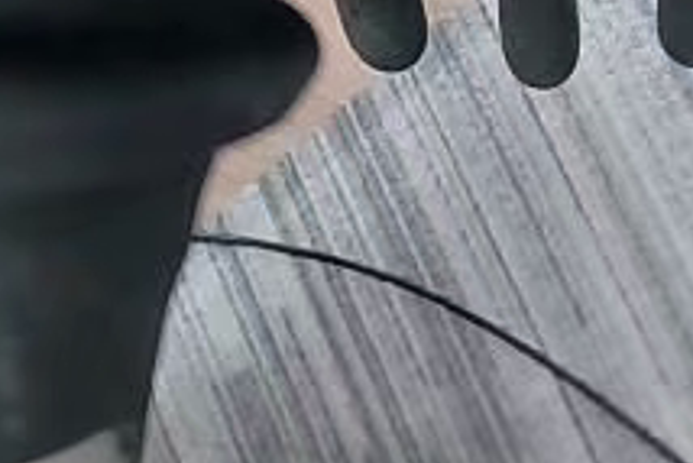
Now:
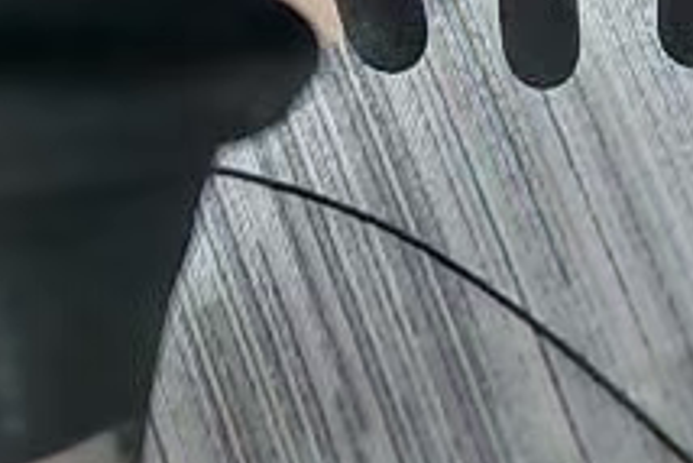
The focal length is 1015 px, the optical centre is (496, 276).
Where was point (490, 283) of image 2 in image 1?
[508, 331]
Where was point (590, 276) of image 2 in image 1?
[606, 317]
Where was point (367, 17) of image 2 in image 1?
on the gripper
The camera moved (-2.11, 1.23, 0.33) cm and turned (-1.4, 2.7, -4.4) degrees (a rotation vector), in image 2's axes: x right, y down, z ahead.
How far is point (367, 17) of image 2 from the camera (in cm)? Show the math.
Same point in image 1: it moves with the camera, so can't triangulate
Depth ~ 17.6 cm
